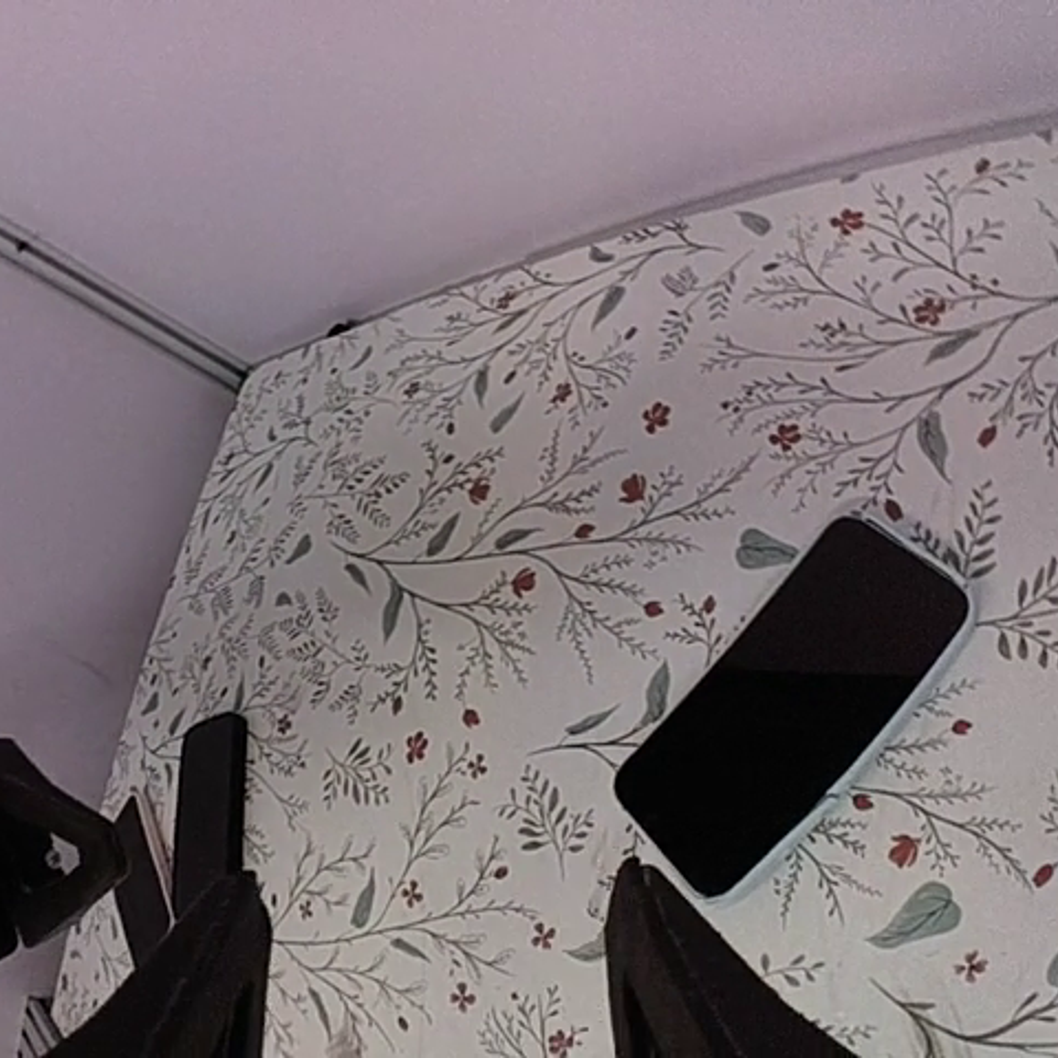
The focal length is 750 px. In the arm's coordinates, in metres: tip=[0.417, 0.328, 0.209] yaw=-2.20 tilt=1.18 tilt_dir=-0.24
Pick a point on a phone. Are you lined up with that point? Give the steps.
Phone: at (858, 629)
Going straight down, the gripper lands at: (828, 900)
Error right in the image ≈ 0.034 m
Error up in the image ≈ 0.091 m
Image right, in the arm's axes = (cos(yaw), sin(yaw)) = (cos(-2.20), sin(-2.20)) = (-0.589, -0.808)
Image up, in the arm's axes = (-sin(yaw), cos(yaw)) = (0.808, -0.589)
Move = error right · image right + error up · image up = 0.034 · (-0.589, -0.808) + 0.091 · (0.808, -0.589) = (0.054, -0.081) m
Goal = tip + move = (0.417, 0.328) + (0.054, -0.081) = (0.471, 0.247) m
Distance to move = √(0.054² + (-0.081)²) = 0.097 m
Lined up (within 0.02 m)? 0.097 ≥ 0.02, so no
